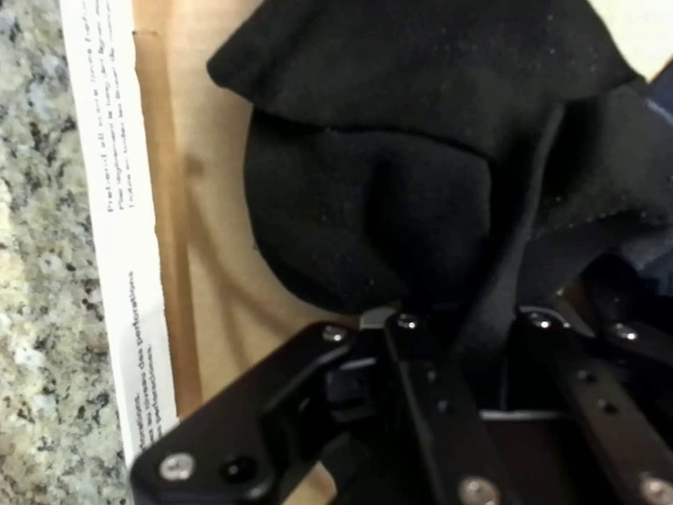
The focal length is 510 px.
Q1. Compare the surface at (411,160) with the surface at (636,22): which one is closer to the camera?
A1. the surface at (411,160)

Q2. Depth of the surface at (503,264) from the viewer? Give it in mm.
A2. 141 millimetres

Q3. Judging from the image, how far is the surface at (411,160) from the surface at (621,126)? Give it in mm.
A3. 60 millimetres

